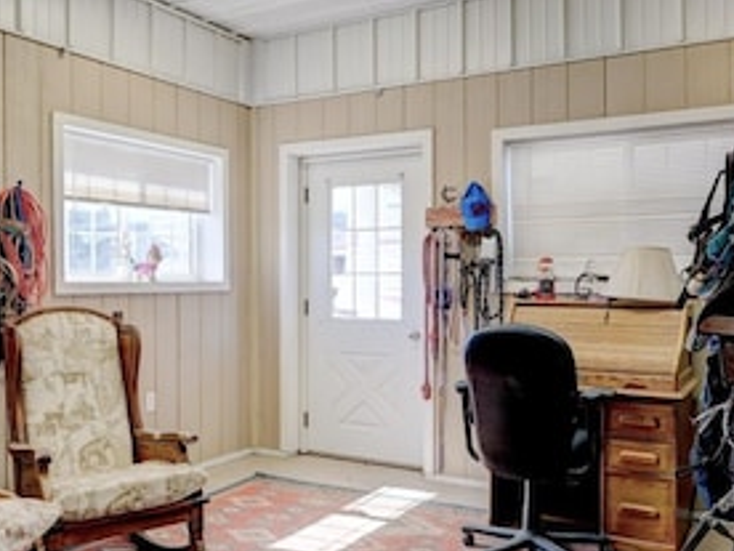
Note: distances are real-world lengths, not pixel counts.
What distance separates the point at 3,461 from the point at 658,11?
435 centimetres

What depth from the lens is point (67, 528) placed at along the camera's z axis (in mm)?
3096

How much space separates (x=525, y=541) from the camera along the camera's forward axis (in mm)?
3587

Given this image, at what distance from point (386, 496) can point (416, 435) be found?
722 millimetres

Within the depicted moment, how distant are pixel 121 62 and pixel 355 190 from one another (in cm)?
179

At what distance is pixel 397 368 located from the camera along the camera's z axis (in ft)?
18.0

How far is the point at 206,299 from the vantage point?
5.49 metres

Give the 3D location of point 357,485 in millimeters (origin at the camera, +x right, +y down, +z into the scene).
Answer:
(-66, 1356, 5013)

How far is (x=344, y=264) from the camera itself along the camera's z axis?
5.72m

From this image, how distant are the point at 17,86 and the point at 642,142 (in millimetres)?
3494

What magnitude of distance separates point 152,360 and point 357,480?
5.08ft

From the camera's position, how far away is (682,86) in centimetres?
448

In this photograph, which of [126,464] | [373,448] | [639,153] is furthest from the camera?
[373,448]

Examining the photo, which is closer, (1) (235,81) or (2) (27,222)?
(2) (27,222)

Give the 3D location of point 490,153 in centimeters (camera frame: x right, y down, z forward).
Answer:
(77, -76, 502)

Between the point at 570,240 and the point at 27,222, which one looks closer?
the point at 27,222

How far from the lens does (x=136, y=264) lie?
5.08 metres

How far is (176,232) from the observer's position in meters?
5.42

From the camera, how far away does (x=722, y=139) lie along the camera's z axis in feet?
14.5

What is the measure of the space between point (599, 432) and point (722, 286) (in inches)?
65.5

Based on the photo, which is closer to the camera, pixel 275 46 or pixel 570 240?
pixel 570 240

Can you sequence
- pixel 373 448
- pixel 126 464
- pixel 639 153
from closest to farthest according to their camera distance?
pixel 126 464, pixel 639 153, pixel 373 448

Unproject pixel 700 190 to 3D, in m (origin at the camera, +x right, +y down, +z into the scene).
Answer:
(1.85, -0.46, 4.47)
